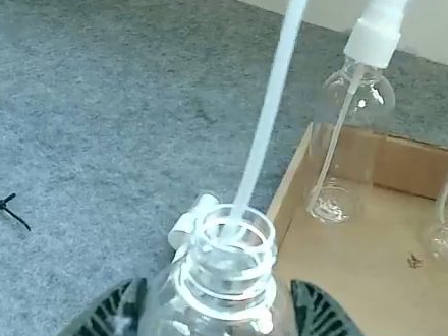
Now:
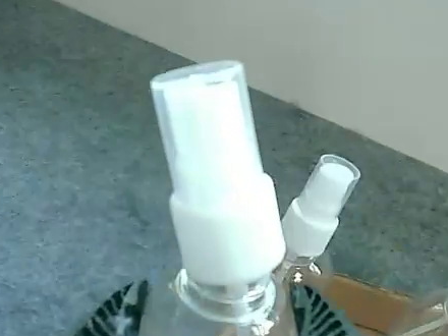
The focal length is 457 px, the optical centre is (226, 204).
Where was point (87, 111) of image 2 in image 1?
[154, 42]
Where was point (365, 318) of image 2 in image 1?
[425, 184]
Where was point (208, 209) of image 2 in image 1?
moved
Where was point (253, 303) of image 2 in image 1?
moved
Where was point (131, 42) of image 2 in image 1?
out of view
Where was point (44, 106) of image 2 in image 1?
[116, 39]
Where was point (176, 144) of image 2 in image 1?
moved
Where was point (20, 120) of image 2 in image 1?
[96, 50]
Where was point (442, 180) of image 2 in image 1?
out of view
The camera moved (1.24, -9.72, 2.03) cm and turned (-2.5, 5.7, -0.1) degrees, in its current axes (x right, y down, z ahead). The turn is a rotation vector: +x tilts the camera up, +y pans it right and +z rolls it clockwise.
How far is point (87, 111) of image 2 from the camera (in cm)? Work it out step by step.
In image 1: (154, 42)
Lens distortion: small
With the camera's turn undone = (154, 42) rotated by (2.5, -5.7, 0.1) degrees = (105, 15)
Shift in y = 15 - 111 = -96 px
Pixels from centre = 15 - 204 = -189 px
Depth = (focal length × move down - pixels from centre × move ahead) / shift = (457 × (-9.72) - (-189) × 2.03) / (-96) = (-4442.04 - (-383.67)) / (-96) = -4058.37 / (-96) = 42.3 cm
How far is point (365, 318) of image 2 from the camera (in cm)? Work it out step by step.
In image 1: (425, 184)
Lens distortion: small
With the camera's turn undone = (425, 184) rotated by (2.5, -5.7, 0.1) degrees = (374, 165)
Shift in y = 165 - 318 = -153 px
Pixels from centre = 165 - 204 = -39 px
Depth = (focal length × move down - pixels from centre × move ahead) / shift = (457 × (-9.72) - (-39) × 2.03) / (-153) = (-4442.04 - (-79.17)) / (-153) = -4362.87 / (-153) = 28.5 cm
